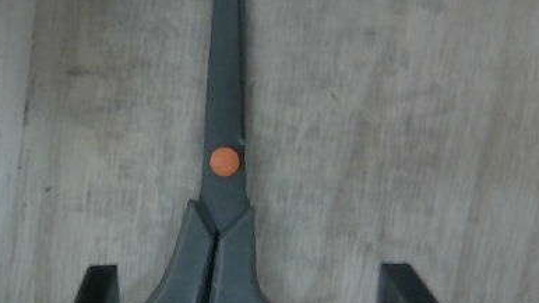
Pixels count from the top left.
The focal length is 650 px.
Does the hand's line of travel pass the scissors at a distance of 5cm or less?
Yes

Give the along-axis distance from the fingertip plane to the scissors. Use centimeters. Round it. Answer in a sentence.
Ignoring sideways offset, the scissors are ahead of the fingertips along the approach axis by 6cm.

